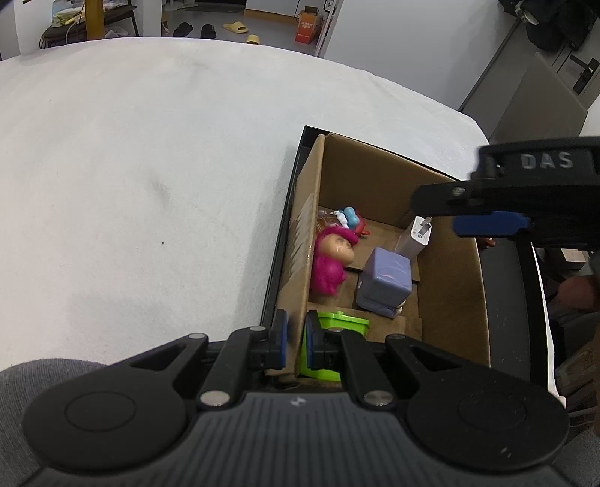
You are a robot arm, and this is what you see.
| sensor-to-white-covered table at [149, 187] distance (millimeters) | 272 |
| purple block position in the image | [386, 281] |
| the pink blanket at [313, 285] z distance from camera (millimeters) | no pink blanket visible |
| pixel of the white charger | [416, 235] |
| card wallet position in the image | card wallet not visible |
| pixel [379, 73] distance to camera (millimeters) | 1296 |
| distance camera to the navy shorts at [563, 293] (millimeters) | no navy shorts in this image |
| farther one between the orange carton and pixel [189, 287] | orange carton |
